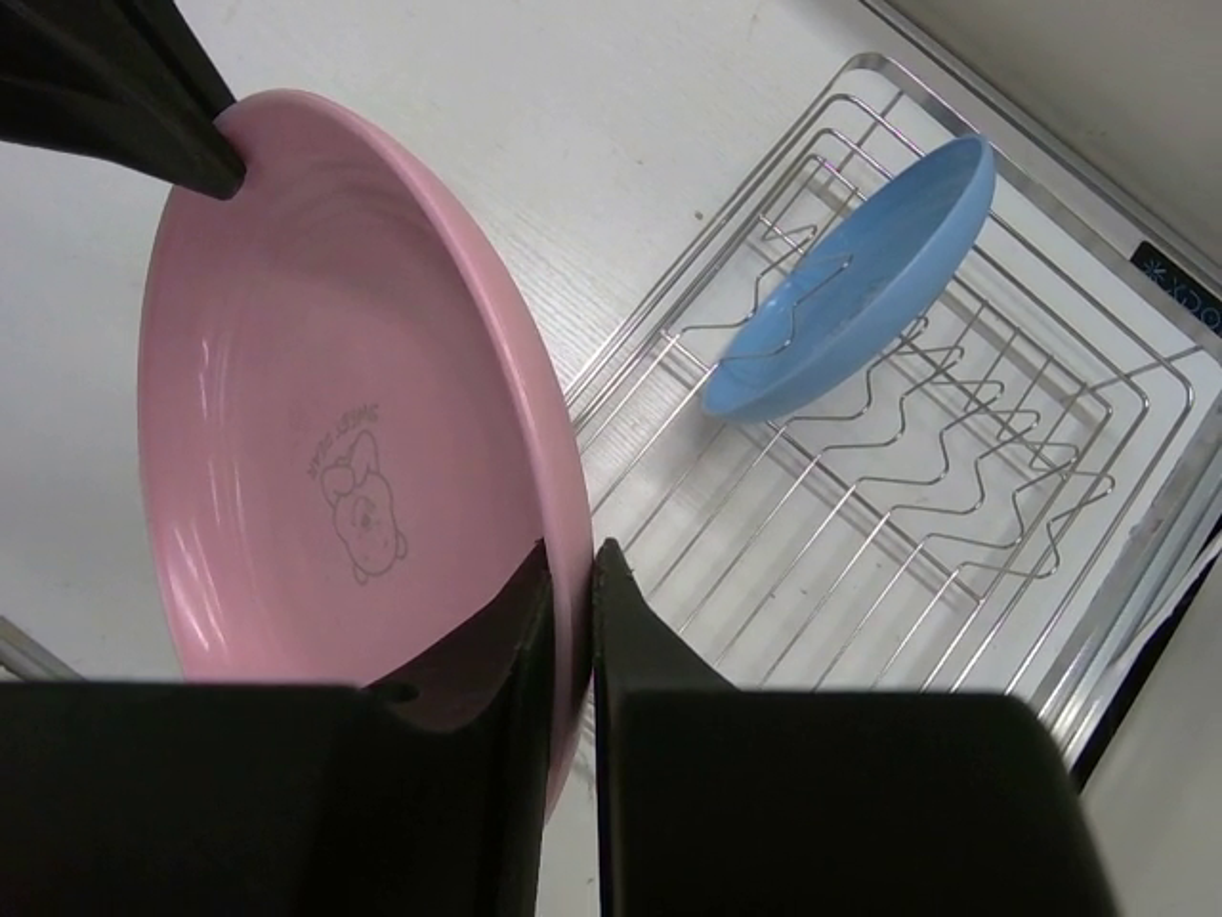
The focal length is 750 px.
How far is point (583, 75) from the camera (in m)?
0.522
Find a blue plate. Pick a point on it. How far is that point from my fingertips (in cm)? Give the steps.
Where the fingertips would meet: pixel (579, 553), depth ≈ 14.9 cm
Blue plate: pixel (860, 277), depth ≈ 41.4 cm
Forward = object depth - fingertip depth = 41.4 - 14.9 = 26.5 cm
Right of the fingertips ≈ 14.4 cm
Down from the fingertips ≈ -12.3 cm
Distance = sqrt(forward^2 + right^2 + down^2) = sqrt(26.5^2 + 14.4^2 + (-12.3)^2) = 32.6 cm
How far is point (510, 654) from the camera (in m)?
0.087
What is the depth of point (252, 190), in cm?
19.6
